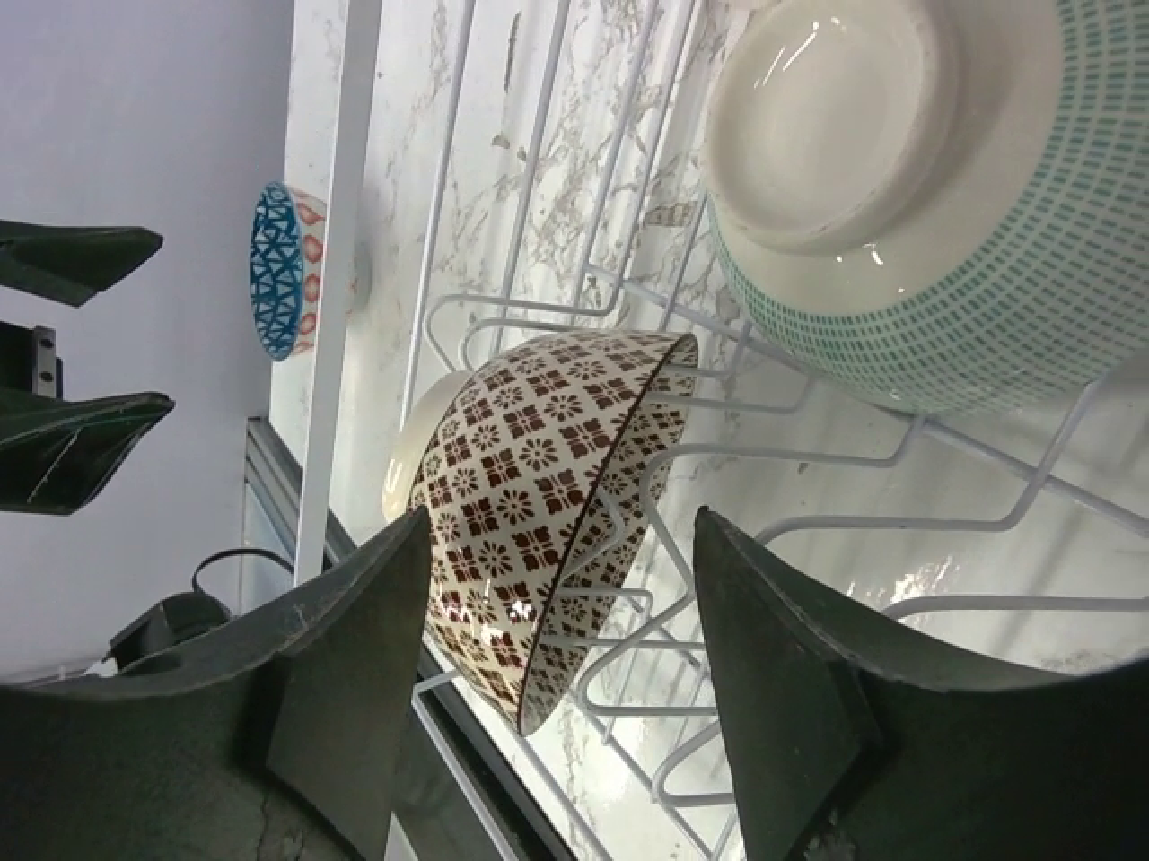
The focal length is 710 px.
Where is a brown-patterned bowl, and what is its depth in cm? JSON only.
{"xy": [552, 429], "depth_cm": 15.2}
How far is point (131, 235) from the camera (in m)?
0.336
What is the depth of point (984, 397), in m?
0.145
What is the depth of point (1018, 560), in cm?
17.8
